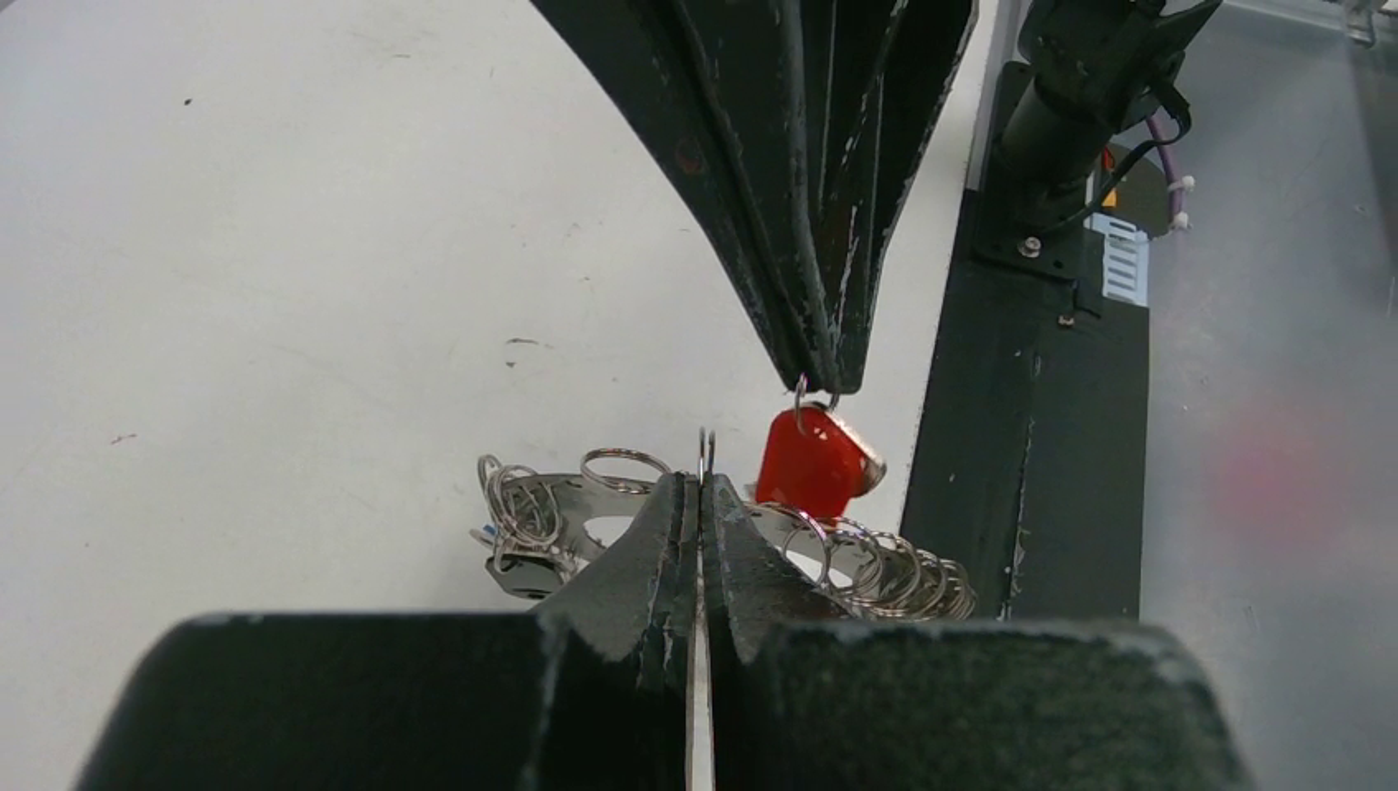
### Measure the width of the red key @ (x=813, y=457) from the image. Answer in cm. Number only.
2.2

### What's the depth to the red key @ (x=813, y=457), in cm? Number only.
15.3

